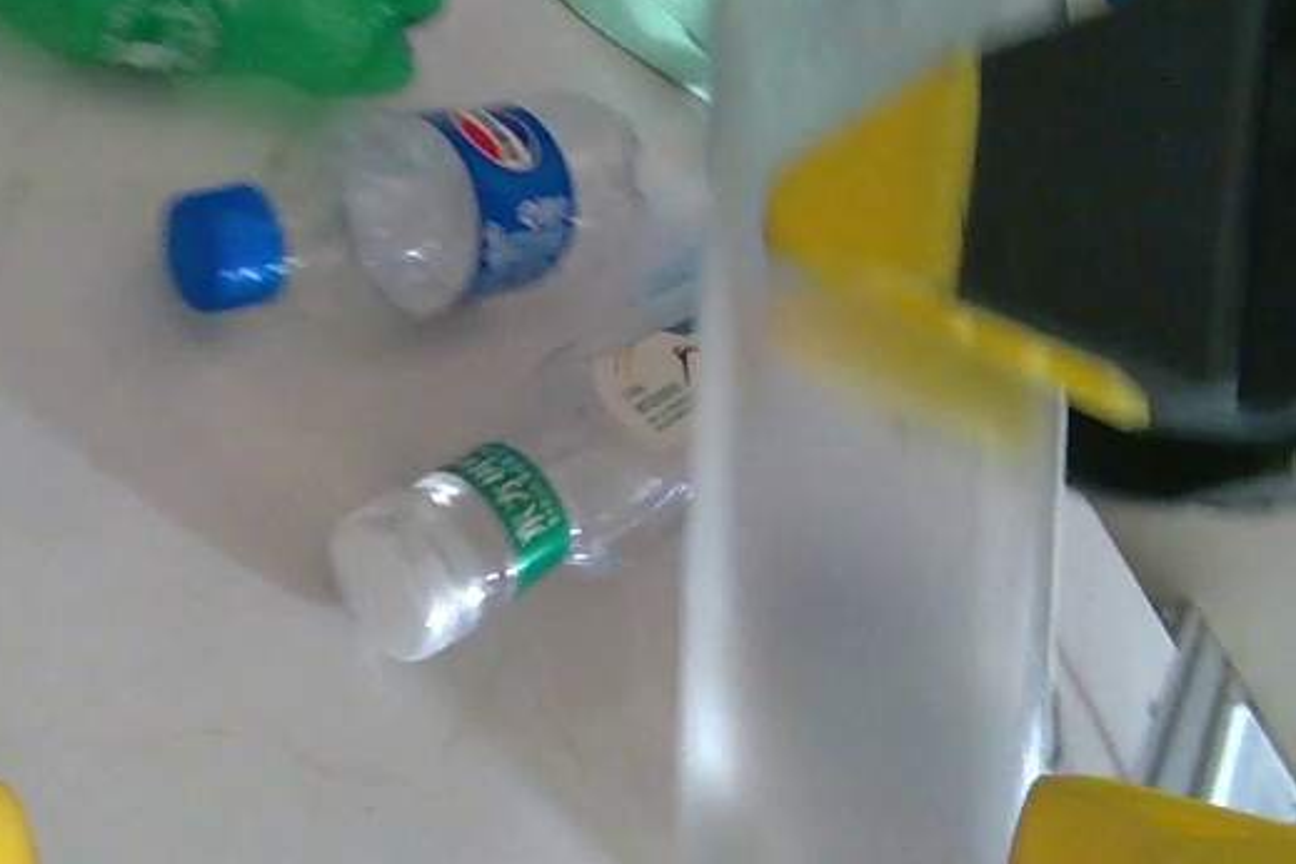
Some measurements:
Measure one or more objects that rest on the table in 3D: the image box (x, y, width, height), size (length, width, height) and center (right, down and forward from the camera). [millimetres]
- clear bottle blue cap: [162, 185, 125, 127]; [29, 20, 40]; [-110, -40, 234] mm

